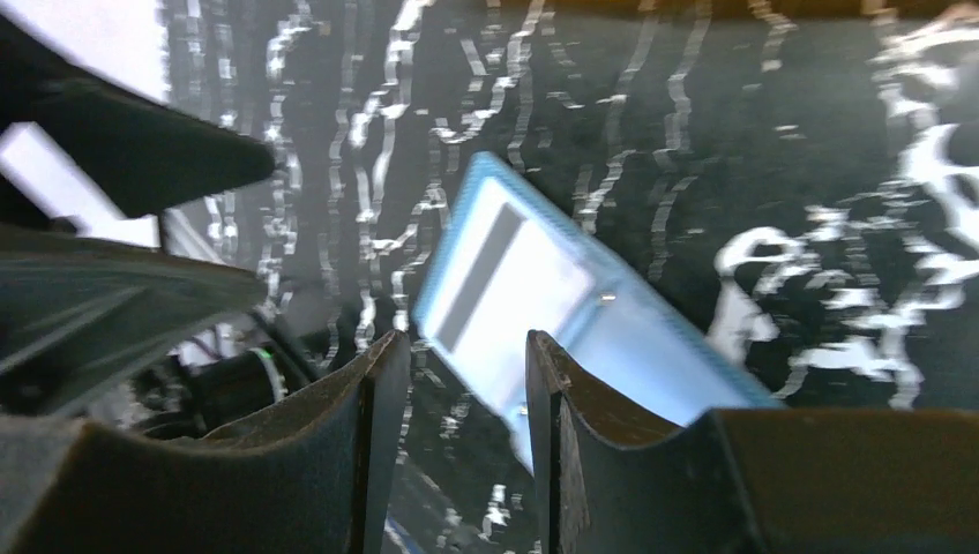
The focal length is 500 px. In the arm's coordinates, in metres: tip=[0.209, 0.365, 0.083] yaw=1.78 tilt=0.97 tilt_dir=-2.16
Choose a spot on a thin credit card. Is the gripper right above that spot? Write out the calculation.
Thin credit card: pixel (524, 276)
Spot straight below the gripper: (574, 303)
Gap right in the image ≈ -0.023 m
Gap up in the image ≈ 0.007 m
Image right, in the arm's axes = (cos(yaw), sin(yaw)) = (cos(1.78), sin(1.78)) = (-0.208, 0.978)
Image up, in the arm's axes = (-sin(yaw), cos(yaw)) = (-0.978, -0.208)
Move = gap right × image right + gap up × image up = -0.023 × (-0.208, 0.978) + 0.007 × (-0.978, -0.208) = (-0.002, -0.024) m
New position = tip + move = (0.209, 0.365) + (-0.002, -0.024) = (0.207, 0.341) m
Distance to move = √((-0.002)² + (-0.024)²) = 0.024 m
Lined up (within 0.02 m)? 0.024 ≥ 0.02, so no
